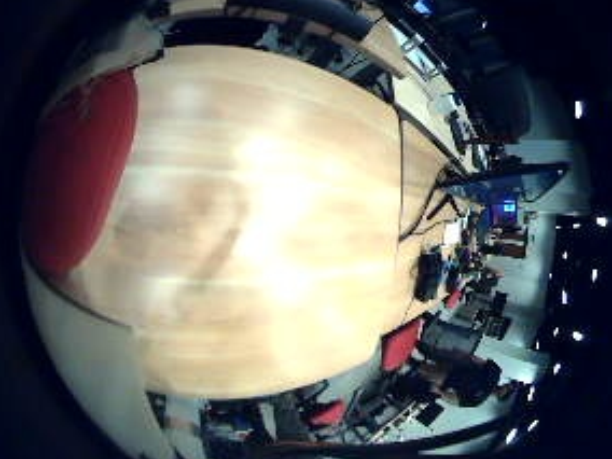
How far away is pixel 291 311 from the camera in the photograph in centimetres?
28.1

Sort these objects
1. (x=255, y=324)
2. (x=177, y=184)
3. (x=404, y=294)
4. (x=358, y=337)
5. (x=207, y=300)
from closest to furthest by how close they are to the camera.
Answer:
(x=177, y=184)
(x=207, y=300)
(x=255, y=324)
(x=358, y=337)
(x=404, y=294)

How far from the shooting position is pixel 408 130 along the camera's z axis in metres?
0.43

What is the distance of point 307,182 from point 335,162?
0.233 feet

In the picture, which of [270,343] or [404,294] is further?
[404,294]

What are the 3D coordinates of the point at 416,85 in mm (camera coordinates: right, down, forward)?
(493, -637, 445)

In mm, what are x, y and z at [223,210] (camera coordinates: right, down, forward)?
(-122, -27, 220)

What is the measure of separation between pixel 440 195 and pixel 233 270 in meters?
0.80

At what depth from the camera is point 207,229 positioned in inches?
8.46

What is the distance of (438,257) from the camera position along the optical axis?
50.0 centimetres

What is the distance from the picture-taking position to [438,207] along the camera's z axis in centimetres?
52.9

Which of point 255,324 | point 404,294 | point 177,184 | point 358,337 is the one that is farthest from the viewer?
point 404,294

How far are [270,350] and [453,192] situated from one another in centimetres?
62.7

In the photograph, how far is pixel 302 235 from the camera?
274mm

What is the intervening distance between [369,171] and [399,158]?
0.418ft

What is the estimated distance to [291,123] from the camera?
0.24 metres

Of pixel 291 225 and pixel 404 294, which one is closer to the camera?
pixel 291 225

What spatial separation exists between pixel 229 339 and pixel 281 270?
0.16 meters

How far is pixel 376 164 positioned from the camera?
0.32m

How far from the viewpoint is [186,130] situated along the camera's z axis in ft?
0.59

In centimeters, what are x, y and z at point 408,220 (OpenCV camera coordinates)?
(33.0, -2.3, 46.3)

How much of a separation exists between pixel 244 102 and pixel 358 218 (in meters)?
0.30

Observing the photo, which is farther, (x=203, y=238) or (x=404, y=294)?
(x=404, y=294)
